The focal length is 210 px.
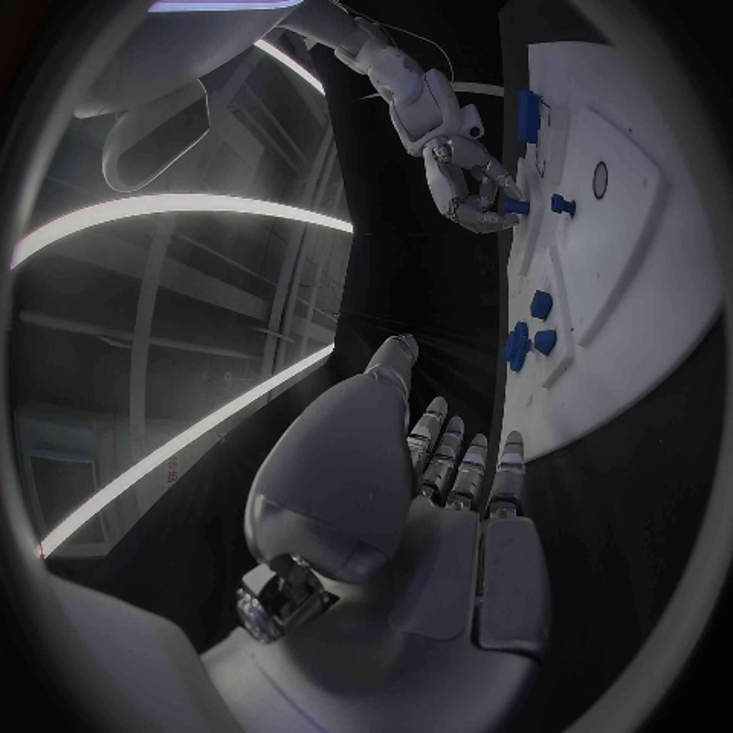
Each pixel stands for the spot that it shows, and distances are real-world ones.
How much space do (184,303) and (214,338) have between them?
1.568 ft

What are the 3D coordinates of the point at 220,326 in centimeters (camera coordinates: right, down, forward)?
(-164.0, -37.4, 194.8)

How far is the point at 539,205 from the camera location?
0.518 ft

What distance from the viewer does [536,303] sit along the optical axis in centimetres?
14.2

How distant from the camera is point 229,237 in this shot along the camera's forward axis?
1.79 m

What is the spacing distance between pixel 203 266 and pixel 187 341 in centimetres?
62.3

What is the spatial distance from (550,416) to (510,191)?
21.9 cm

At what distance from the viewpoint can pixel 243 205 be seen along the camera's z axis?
1247 millimetres

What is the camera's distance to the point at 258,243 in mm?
2153

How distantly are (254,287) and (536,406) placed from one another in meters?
2.72

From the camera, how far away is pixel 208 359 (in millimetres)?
2030

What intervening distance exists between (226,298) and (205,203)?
3.430 feet

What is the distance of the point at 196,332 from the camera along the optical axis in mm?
1697

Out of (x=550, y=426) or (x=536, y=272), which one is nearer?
(x=550, y=426)

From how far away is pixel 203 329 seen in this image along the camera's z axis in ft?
5.81

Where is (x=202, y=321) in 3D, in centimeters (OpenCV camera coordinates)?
(-172.8, -38.9, 173.7)

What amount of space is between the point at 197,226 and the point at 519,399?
247.7cm

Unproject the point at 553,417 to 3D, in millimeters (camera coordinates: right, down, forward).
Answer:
(141, 30, 123)

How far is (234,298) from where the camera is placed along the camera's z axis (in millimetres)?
1968
